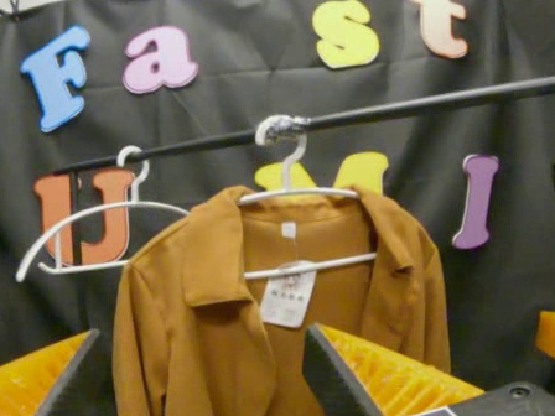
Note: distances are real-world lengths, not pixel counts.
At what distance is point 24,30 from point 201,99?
70.7cm

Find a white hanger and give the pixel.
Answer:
[296,193]

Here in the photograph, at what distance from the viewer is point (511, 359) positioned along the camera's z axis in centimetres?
88.9

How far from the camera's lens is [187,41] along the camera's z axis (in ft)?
3.221

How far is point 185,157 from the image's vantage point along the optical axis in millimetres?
942

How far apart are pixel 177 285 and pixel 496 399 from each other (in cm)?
31.9

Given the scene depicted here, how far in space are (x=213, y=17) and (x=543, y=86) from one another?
963mm

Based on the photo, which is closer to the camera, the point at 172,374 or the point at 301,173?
the point at 172,374

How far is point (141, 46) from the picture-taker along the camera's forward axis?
98.2 centimetres

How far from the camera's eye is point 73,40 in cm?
97.4

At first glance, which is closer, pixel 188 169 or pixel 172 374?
pixel 172 374

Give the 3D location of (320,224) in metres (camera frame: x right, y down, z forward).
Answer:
(0.046, 0.021, 0.426)

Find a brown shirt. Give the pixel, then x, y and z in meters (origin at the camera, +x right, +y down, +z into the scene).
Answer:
(268, 352), at (-0.005, 0.160, 0.368)

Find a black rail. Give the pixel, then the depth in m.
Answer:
(404, 112), 0.341 m

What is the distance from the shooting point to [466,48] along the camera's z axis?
896 mm

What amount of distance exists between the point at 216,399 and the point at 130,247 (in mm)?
632

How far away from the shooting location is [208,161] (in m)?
0.942

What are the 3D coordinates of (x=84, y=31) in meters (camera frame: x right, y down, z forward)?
(-0.561, -0.589, 0.979)

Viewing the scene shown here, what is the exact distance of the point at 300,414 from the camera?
39.1cm

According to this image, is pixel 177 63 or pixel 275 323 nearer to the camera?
pixel 275 323
